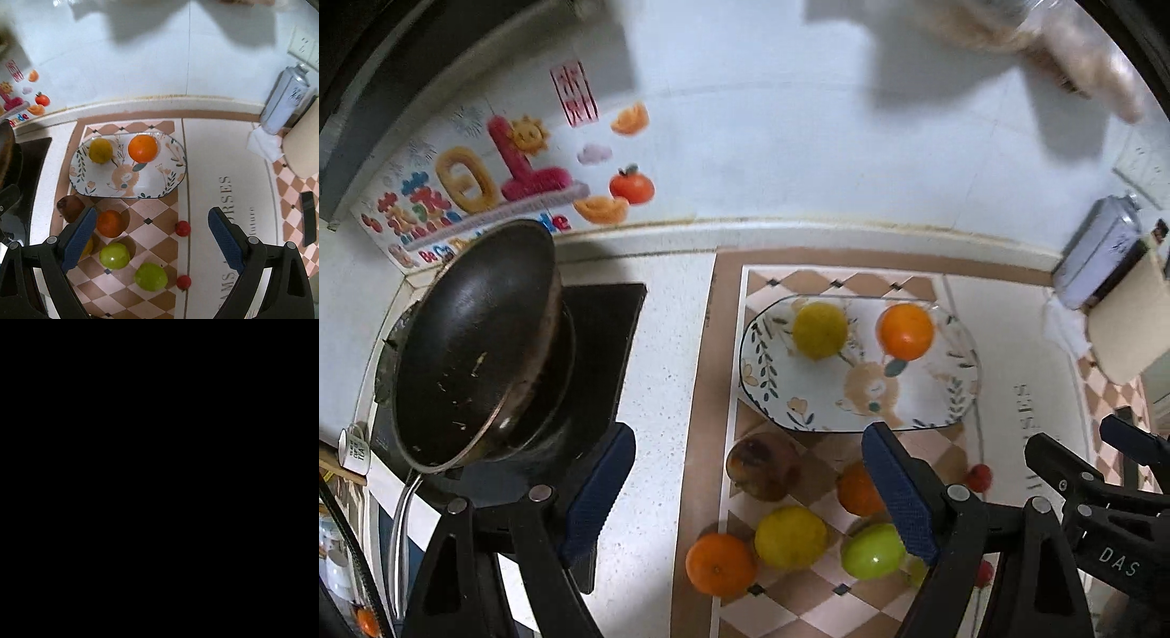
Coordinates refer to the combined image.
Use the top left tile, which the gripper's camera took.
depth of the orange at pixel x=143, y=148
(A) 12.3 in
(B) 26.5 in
A
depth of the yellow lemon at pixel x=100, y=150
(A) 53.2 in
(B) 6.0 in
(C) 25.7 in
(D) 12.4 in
D
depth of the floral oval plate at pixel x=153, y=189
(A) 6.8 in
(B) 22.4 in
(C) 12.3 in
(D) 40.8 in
C
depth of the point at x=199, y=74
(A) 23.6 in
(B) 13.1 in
B
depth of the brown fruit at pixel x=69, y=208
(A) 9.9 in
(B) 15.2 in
A
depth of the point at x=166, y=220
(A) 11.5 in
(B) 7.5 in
A
